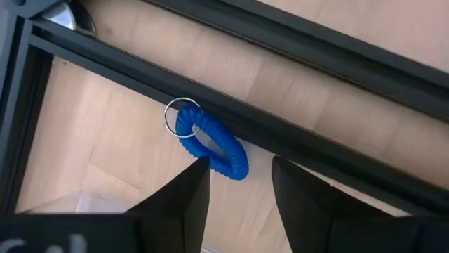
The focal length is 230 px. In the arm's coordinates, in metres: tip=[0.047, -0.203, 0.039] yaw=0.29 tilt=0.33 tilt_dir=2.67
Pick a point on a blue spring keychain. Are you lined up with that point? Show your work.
Blue spring keychain: pixel (233, 167)
Going straight down, the gripper lands at: (256, 147)
Offset right in the picture ≈ -0.013 m
Offset up in the picture ≈ -0.012 m
Picture right, in the arm's axes = (cos(yaw), sin(yaw)) = (cos(0.29), sin(0.29)) = (0.958, 0.286)
Picture up, in the arm's axes = (-sin(yaw), cos(yaw)) = (-0.286, 0.958)
Move = offset right × picture right + offset up × picture up = -0.013 × (0.958, 0.286) + (-0.012) × (-0.286, 0.958) = (-0.009, -0.015) m
Goal = tip + move = (0.047, -0.203) + (-0.009, -0.015) = (0.038, -0.218) m
Distance to move = √((-0.009)² + (-0.015)²) = 0.017 m
Lined up (within 0.02 m)? 0.017 < 0.02, so yes
